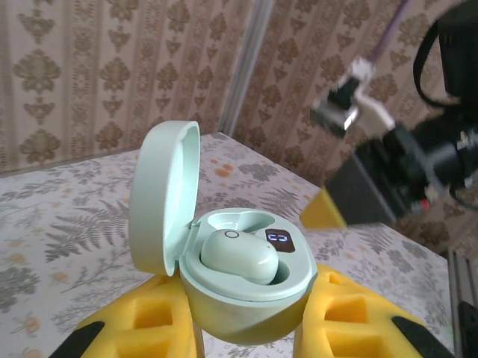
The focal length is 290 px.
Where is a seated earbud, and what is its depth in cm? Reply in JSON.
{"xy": [244, 255], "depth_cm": 7.5}
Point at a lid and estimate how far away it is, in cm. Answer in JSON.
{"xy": [163, 198], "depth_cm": 6.1}
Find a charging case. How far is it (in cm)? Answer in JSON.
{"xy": [240, 311], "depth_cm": 6.7}
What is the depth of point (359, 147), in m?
0.223
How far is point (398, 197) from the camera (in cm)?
21.3
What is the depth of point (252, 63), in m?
0.889
